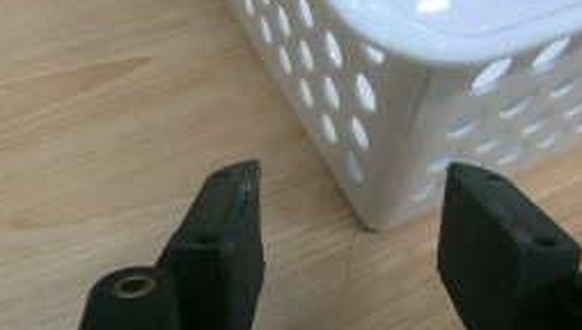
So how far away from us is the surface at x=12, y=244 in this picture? I'd estimate 14.9 centimeters.
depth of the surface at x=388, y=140 It's 11.3 centimeters away.
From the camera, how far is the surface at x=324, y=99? It's roughly 13.9 centimeters from the lens.
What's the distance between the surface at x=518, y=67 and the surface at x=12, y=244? roughly 14.5 centimeters
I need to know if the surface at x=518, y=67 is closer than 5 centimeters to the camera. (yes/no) No.
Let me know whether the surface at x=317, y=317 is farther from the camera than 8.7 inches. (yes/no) No.
